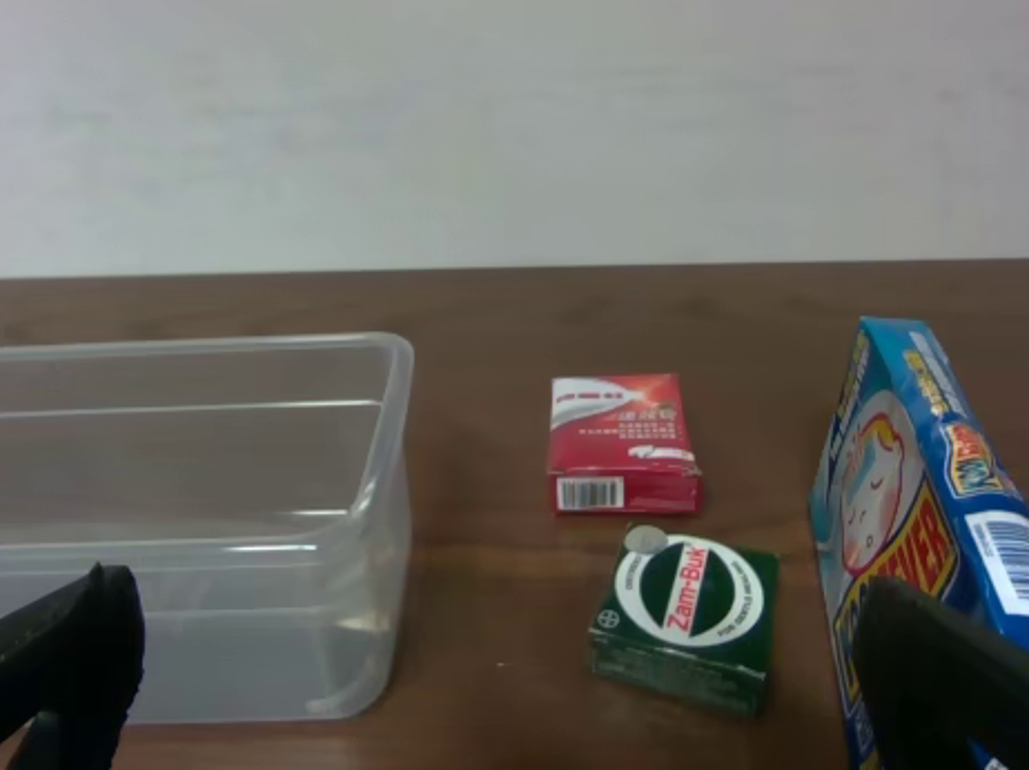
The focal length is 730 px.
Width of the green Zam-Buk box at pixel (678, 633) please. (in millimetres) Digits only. 59
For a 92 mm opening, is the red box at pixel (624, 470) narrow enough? yep
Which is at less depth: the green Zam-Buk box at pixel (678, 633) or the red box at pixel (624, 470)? green Zam-Buk box
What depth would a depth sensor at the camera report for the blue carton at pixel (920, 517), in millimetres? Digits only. 219
